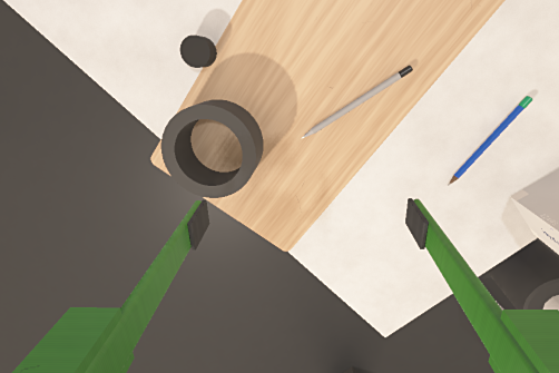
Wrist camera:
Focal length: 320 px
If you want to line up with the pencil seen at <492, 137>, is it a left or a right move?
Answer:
right
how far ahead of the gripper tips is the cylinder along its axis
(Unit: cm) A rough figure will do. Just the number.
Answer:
22
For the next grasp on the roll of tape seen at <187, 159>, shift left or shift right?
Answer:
left
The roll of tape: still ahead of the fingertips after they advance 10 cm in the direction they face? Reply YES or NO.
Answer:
YES
